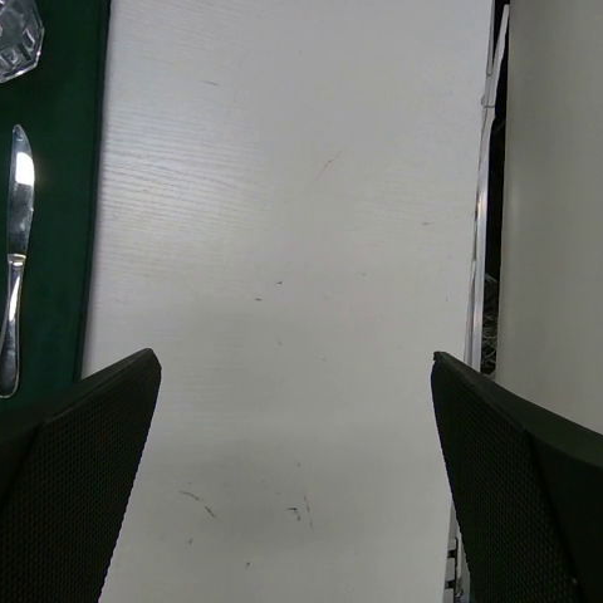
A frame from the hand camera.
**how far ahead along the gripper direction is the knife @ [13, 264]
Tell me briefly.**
15.6 cm ahead.

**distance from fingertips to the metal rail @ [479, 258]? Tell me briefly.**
The gap is 35.4 cm.

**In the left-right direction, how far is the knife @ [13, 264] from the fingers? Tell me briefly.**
20.5 cm left to line up with the knife @ [13, 264].

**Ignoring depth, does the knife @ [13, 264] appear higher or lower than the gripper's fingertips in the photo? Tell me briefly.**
The knife @ [13, 264] is higher in the photo.

